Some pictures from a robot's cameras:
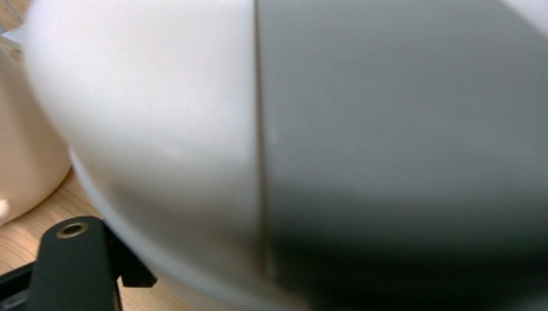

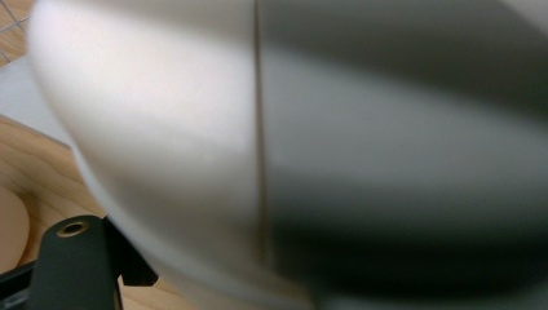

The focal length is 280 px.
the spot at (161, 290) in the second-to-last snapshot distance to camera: 4.2 in
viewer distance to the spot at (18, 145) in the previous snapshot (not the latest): 5.3 in
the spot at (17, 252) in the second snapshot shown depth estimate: 5.7 in
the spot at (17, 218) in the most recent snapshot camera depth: 5.9 in
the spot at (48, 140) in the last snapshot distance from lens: 8.0 in
